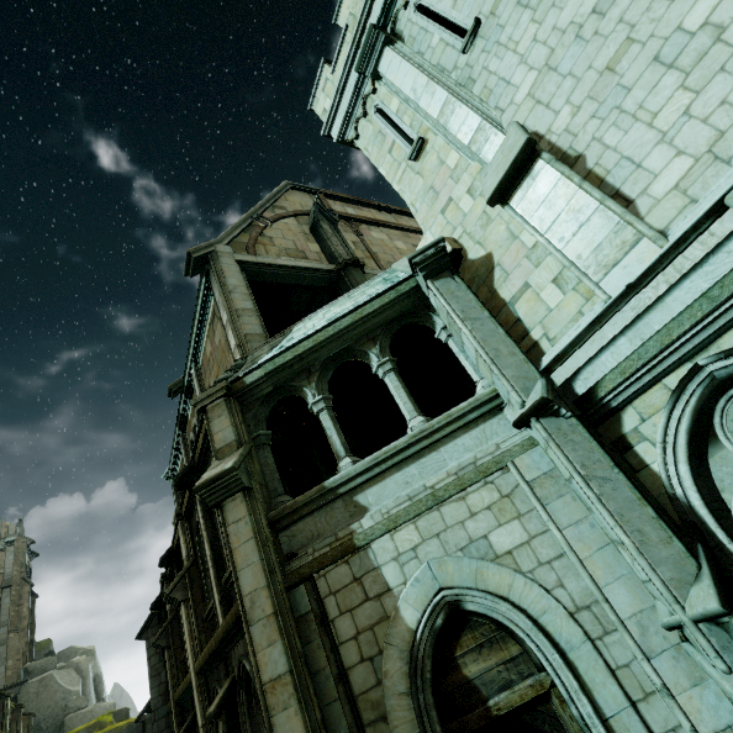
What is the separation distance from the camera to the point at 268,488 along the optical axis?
681 cm

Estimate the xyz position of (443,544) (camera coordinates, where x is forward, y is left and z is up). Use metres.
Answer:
(5.30, -1.03, -2.39)

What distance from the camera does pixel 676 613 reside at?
4.01m

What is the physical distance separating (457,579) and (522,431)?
2205 mm

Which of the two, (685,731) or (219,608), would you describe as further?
(219,608)

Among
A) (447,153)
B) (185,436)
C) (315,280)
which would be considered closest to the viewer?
(447,153)

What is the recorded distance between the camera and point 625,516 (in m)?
4.45

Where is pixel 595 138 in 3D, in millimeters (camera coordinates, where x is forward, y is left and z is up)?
(5140, -3014, 2998)

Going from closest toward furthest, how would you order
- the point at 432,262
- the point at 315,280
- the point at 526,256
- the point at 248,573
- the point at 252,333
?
the point at 248,573
the point at 526,256
the point at 432,262
the point at 252,333
the point at 315,280

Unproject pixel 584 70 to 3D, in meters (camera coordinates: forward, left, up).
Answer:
(5.27, -2.94, 4.00)

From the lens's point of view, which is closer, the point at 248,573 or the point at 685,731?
the point at 685,731

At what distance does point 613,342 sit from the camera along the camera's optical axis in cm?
480

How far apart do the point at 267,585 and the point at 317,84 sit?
40.9 feet

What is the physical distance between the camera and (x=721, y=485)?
4.42 meters

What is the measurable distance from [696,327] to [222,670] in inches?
368

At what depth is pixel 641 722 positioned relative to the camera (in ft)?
13.1

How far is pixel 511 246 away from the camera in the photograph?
6.28 metres

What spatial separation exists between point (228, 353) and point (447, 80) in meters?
8.14

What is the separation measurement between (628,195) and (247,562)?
274 inches

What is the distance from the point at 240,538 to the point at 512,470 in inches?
159

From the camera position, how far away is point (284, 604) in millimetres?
5397

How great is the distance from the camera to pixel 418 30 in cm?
811

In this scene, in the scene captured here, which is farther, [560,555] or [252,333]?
[252,333]
